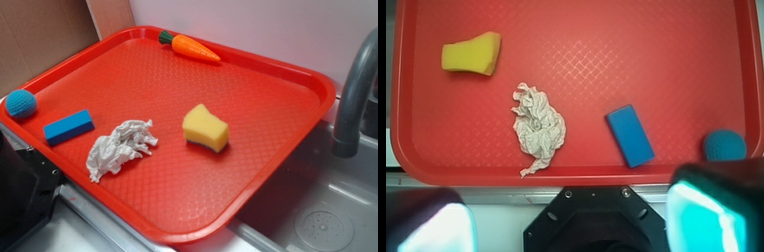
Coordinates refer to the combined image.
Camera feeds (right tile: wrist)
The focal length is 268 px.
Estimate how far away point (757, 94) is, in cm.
27.6
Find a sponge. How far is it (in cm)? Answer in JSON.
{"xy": [471, 55], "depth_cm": 26.7}
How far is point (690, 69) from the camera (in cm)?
29.0
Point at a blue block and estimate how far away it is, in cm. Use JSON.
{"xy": [629, 135], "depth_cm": 27.6}
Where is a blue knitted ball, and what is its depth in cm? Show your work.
Position in the image: (723, 145)
Edge pixels: (703, 145), (745, 145)
Size in pixels = 745 - 703 = 42 px
True size ~ 4.4 cm
Depth = focal length * true size / size in pixels = 268 * 4.4 / 42 = 28.1 cm
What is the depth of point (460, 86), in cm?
29.1
